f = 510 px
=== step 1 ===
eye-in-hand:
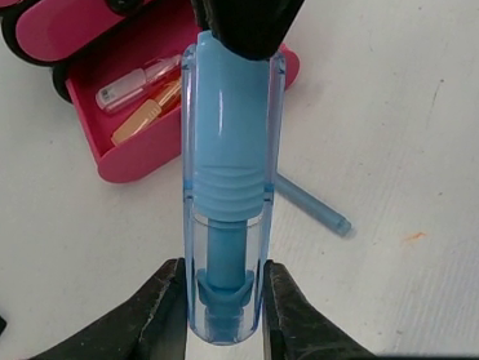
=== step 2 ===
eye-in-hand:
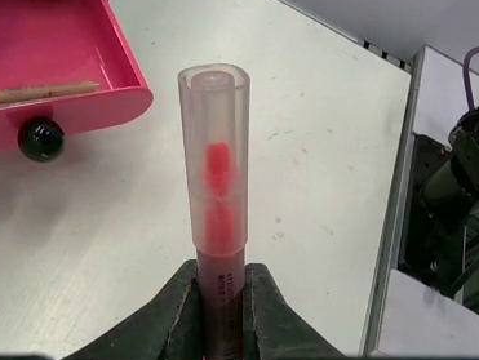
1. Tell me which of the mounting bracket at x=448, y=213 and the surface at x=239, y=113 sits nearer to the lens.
surface at x=239, y=113
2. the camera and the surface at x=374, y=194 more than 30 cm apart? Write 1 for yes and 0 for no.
1
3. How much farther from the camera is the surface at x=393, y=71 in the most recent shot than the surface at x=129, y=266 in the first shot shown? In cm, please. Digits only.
29.8
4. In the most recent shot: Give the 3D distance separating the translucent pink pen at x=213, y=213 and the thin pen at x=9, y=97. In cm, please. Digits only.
30.6
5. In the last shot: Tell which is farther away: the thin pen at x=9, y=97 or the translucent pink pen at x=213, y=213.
thin pen
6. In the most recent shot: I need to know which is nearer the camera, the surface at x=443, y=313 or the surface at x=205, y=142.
surface at x=205, y=142
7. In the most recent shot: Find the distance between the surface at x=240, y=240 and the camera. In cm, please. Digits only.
10.8
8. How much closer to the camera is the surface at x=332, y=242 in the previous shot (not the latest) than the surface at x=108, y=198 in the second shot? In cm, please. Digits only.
8.1
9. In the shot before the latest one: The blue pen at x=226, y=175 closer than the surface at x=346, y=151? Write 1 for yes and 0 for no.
1
